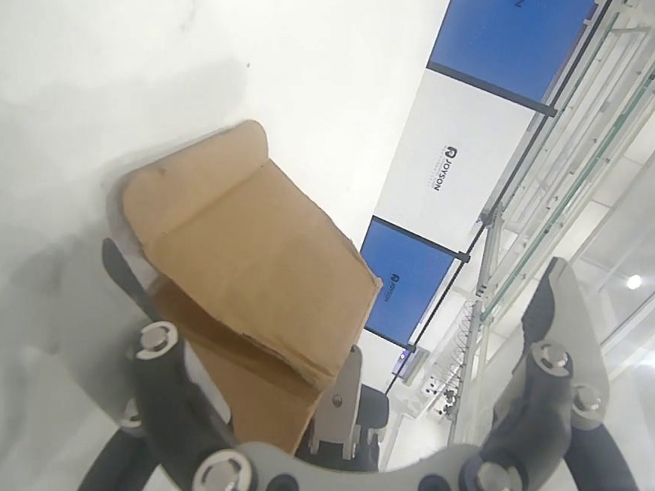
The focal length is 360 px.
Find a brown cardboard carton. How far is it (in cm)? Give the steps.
Pixel: (272, 293)
Edge pixels: (180, 151), (326, 387)
Apparent size = √((326 - 180)² + (387 - 151)²) = 278 px
Actual size ≈ 9.9 cm
Depth = focal length × actual size / apparent size = 360 × 9.9 / 278 = 12.8 cm
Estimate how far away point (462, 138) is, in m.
2.96
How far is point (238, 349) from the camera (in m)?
0.14
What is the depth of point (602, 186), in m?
5.13
